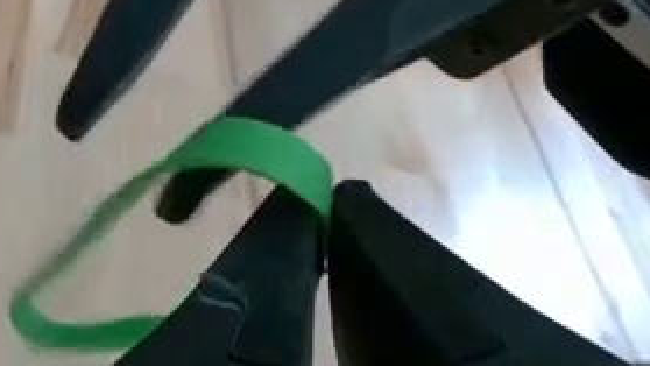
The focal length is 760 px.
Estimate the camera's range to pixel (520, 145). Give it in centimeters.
Looks like 46.6 cm.
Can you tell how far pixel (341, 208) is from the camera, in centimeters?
About 9.6 cm.
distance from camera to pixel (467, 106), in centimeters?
It's roughly 46.0 cm from the lens.
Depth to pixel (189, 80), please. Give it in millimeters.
Somewhere near 342 mm.
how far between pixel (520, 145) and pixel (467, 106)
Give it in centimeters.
They're about 4.0 cm apart.
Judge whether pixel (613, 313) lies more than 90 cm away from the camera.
No
